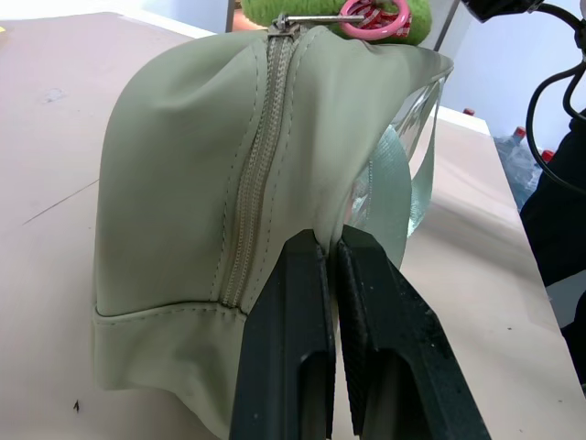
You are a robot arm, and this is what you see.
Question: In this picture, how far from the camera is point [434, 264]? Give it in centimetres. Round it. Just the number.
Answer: 30

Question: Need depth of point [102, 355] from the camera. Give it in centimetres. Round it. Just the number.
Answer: 12

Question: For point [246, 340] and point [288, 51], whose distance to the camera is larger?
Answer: point [288, 51]

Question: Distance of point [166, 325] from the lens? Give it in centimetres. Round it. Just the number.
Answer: 12

